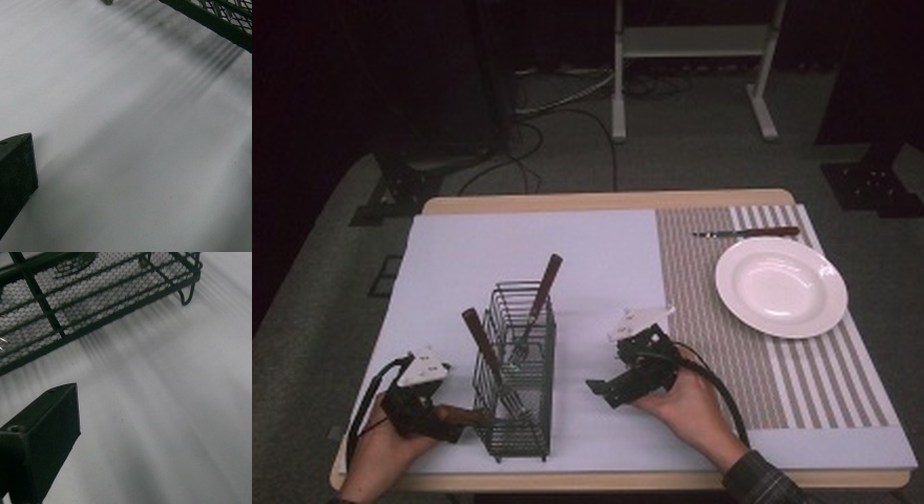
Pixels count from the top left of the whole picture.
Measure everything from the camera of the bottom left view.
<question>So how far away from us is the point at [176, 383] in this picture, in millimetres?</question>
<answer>152</answer>
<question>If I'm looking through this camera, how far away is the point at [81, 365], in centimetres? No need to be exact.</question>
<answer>17</answer>
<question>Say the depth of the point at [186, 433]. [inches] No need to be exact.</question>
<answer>5</answer>
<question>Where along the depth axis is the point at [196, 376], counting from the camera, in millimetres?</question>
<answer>152</answer>
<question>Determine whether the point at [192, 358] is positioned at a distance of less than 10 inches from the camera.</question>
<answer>Yes</answer>
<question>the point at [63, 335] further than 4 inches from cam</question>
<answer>Yes</answer>
